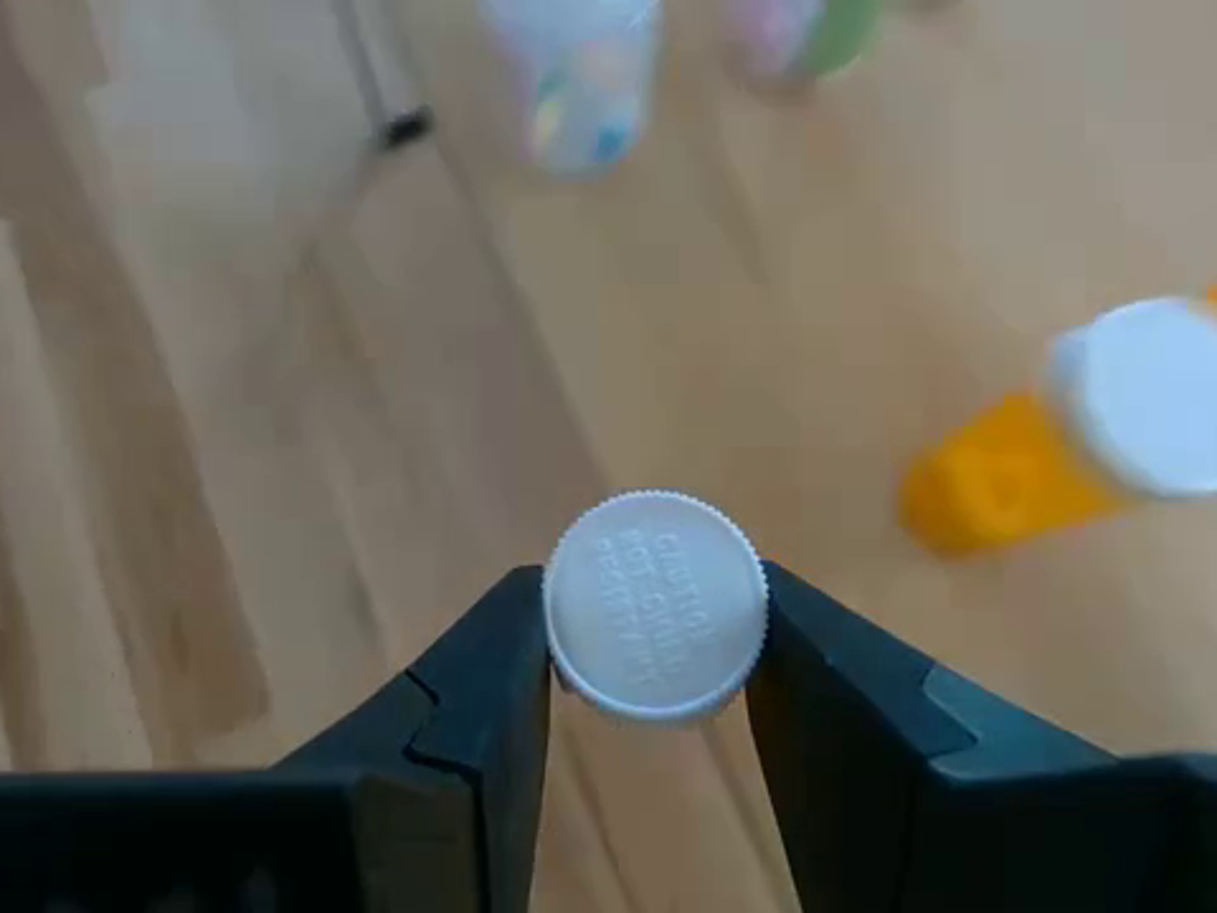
After a horizontal flip of the image, would the ribbed white cap seen at <655, 579> sit on the left side of the yellow bottle seen at <1152, 419>?
Options: yes | no
Answer:
no
If this photo were mirrored horizontally, would the yellow bottle seen at <1152, 419> appear to the right or left of the ribbed white cap seen at <655, 579>?
Options: right | left
Answer:
left
